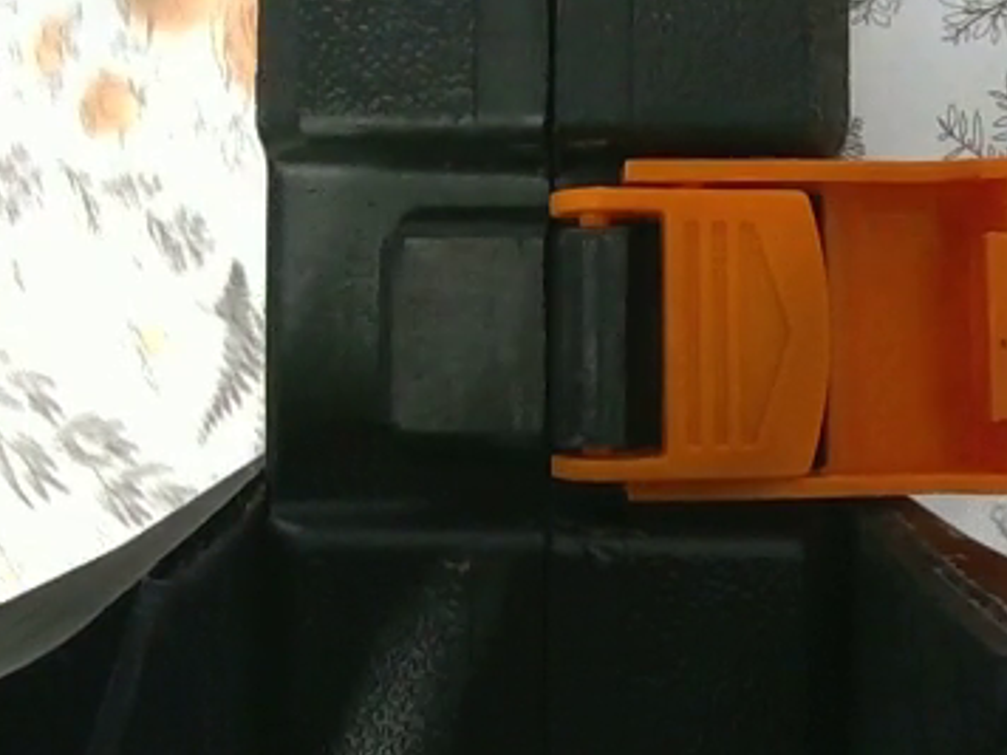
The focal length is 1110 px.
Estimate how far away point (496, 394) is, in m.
0.115
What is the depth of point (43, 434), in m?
0.308
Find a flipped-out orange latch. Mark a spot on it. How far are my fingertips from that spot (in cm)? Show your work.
Where the fingertips would meet: at (553, 482), depth ~ 14.9 cm
Flipped-out orange latch: at (866, 315), depth ~ 12.1 cm
Forward = object depth - fingertip depth = 12.1 - 14.9 = -2.8 cm
Right of the fingertips ~ 3.4 cm
Down from the fingertips ~ -2.2 cm
Straight-line distance = sqrt(forward**2 + right**2 + down**2) = sqrt((-2.8)**2 + 3.4**2 + (-2.2)**2) = 4.9 cm
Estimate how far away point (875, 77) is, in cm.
24.5
